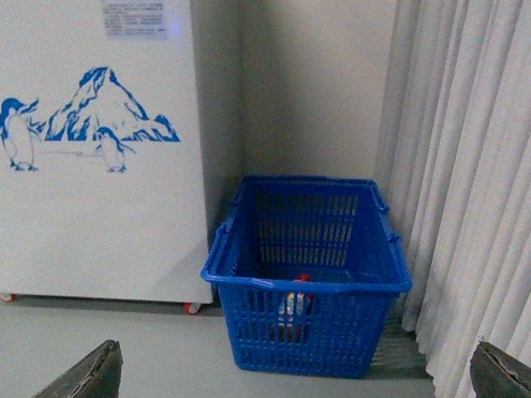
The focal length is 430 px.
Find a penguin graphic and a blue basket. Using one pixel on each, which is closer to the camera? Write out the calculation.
Penguin graphic: pixel (15, 133), depth ~ 76.8 cm
Blue basket: pixel (290, 226), depth ~ 106.3 cm
Depths: 76.8 < 106.3
Answer: penguin graphic
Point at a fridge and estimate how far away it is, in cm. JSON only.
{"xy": [79, 119], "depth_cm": 74.5}
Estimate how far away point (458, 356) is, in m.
0.675
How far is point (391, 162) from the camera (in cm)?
105.1
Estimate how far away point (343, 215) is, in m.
1.037
